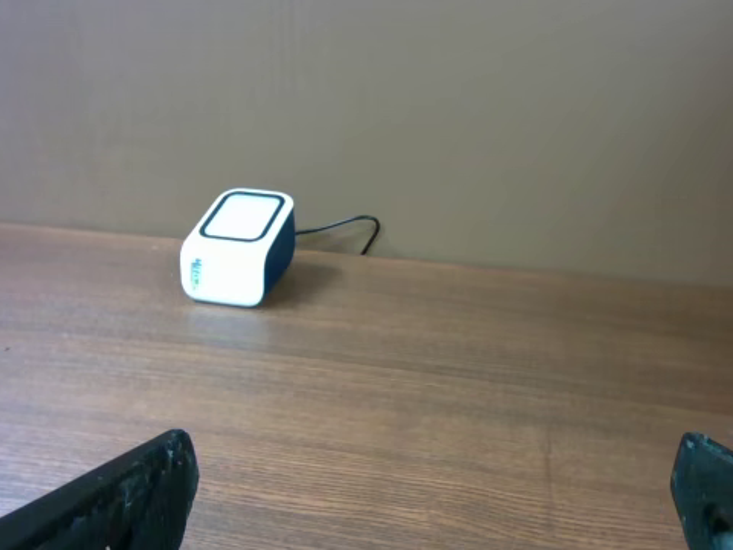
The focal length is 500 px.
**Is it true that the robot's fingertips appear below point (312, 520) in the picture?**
no

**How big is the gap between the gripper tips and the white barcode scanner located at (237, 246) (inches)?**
17.7 in

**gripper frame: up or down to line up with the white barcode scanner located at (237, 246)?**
down

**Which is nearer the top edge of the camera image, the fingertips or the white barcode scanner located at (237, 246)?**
the white barcode scanner located at (237, 246)

